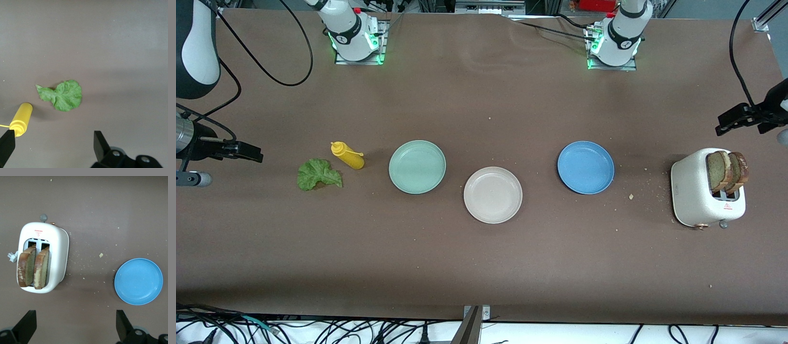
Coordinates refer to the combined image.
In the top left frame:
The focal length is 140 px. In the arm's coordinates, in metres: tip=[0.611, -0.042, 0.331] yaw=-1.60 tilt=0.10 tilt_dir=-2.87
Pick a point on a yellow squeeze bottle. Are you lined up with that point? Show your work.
Yellow squeeze bottle: at (21, 120)
Going straight down, the gripper lands at: (57, 81)
Gap right in the picture ≈ -0.106 m
Gap up in the picture ≈ -0.087 m
Picture right, in the arm's axes = (cos(yaw), sin(yaw)) = (cos(-1.60), sin(-1.60)) = (-0.029, -1.000)
Picture up, in the arm's axes = (-sin(yaw), cos(yaw)) = (1.000, -0.029)
Move = gap right × picture right + gap up × picture up = -0.106 × (-0.029, -1.000) + (-0.087) × (1.000, -0.029) = (-0.084, 0.109) m
Goal = tip + move = (0.611, -0.042) + (-0.084, 0.109) = (0.527, 0.067) m
Distance to move = √((-0.084)² + 0.109²) = 0.138 m
Lined up (within 0.02 m)? 0.138 ≥ 0.02, so no
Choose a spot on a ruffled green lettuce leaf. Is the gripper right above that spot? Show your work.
Ruffled green lettuce leaf: at (62, 95)
Going straight down, the gripper lands at: (57, 81)
Gap right in the picture ≈ 0.014 m
Gap up in the picture ≈ -0.050 m
Picture right, in the arm's axes = (cos(yaw), sin(yaw)) = (cos(-1.60), sin(-1.60)) = (-0.029, -1.000)
Picture up, in the arm's axes = (-sin(yaw), cos(yaw)) = (1.000, -0.029)
Move = gap right × picture right + gap up × picture up = 0.014 × (-0.029, -1.000) + (-0.050) × (1.000, -0.029) = (-0.050, -0.013) m
Goal = tip + move = (0.611, -0.042) + (-0.050, -0.013) = (0.561, -0.055) m
Distance to move = √((-0.050)² + (-0.013)²) = 0.052 m
Lined up (within 0.02 m)? 0.052 ≥ 0.02, so no
